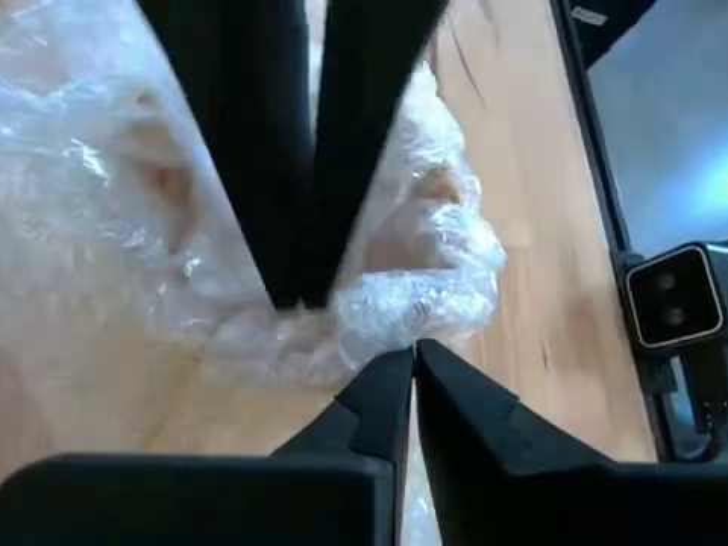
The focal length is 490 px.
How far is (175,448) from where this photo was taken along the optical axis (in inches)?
6.83

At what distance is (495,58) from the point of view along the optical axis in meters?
0.30

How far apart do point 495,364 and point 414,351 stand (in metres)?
0.14

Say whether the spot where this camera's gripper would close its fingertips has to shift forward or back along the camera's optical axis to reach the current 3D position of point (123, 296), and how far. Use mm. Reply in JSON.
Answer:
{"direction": "forward", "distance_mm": 75}

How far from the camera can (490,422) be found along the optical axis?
0.07 m

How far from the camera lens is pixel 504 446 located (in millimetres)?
60

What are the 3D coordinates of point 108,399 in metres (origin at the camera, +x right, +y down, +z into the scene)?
(-0.091, 0.045, 0.175)

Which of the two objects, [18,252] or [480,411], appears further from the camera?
[18,252]

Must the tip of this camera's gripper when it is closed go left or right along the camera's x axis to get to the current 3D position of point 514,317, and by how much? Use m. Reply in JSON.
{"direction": "right", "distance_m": 0.061}

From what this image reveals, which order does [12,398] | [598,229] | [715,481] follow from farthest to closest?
1. [598,229]
2. [12,398]
3. [715,481]

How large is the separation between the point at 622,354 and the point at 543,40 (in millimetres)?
206

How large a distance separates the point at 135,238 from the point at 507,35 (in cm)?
25.6

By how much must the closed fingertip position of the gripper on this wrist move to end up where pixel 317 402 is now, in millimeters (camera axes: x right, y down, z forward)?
(-29, 30, 82)

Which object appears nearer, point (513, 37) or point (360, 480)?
point (360, 480)

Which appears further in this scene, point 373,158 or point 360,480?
point 373,158

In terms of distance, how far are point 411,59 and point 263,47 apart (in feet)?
0.07

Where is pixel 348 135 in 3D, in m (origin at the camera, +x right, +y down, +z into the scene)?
(-0.003, -0.022, 0.077)

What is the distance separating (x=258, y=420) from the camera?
183 millimetres

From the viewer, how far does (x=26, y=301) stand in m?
0.18

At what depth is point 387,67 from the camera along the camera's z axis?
0.07 m

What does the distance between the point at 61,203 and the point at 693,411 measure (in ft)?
0.99

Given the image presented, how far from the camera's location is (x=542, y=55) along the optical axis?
313 mm

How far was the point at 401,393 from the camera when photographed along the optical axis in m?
0.08

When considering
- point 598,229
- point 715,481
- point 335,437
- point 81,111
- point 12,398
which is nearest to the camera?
point 715,481

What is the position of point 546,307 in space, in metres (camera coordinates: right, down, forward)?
(0.090, 0.017, 0.242)

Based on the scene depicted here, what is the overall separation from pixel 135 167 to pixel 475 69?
0.20m

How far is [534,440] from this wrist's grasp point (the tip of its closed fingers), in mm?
49
